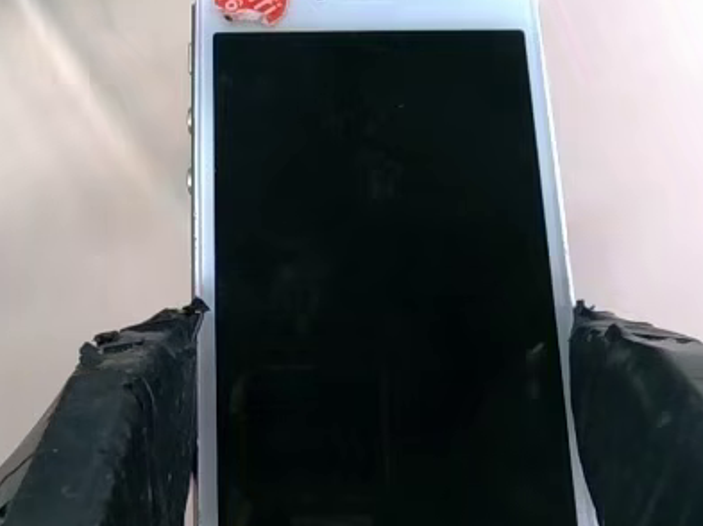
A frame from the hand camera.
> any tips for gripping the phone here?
Hold it by its side edges with light force, avoiding pressure on the screen and side buttons.
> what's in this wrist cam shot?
A phone with a pale frame and a dark screen sits between two black-wrapped gripper fingers, over a plain light surface.
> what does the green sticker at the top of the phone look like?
The sticker is red with white markings, not green.
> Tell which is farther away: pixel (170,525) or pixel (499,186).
pixel (499,186)
